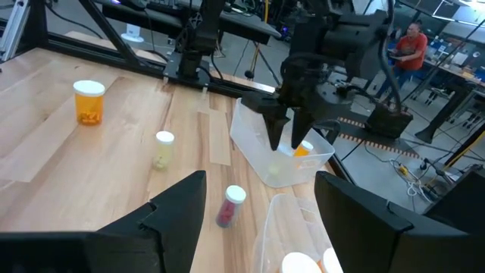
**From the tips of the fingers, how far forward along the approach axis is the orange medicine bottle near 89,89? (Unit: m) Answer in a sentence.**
To be level with the orange medicine bottle near 89,89, the gripper must still advance 0.30 m.

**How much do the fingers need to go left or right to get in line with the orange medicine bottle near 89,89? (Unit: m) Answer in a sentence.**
With respect to the gripper tips, the lateral displacement of the orange medicine bottle near 89,89 is 0.26 m to the left.

